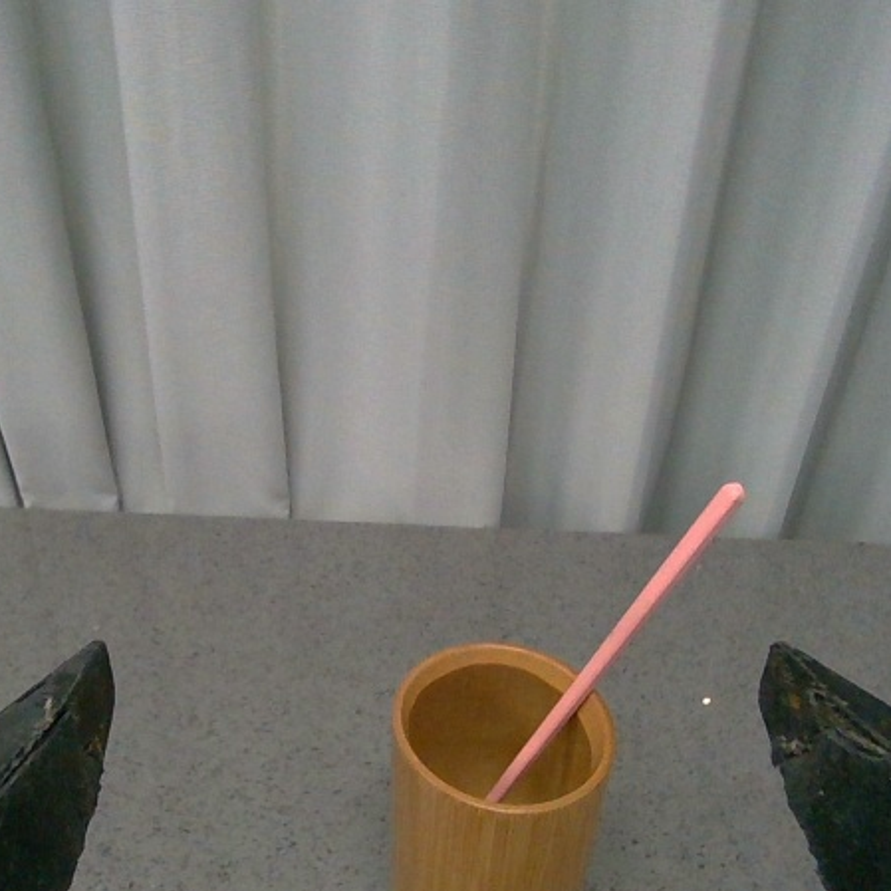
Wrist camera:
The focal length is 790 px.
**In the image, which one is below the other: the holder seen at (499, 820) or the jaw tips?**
the holder seen at (499, 820)

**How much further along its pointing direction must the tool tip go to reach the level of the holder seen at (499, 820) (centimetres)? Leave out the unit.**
9.6

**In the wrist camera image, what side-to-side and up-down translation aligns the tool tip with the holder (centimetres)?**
3.9 to the right, then 15.9 down

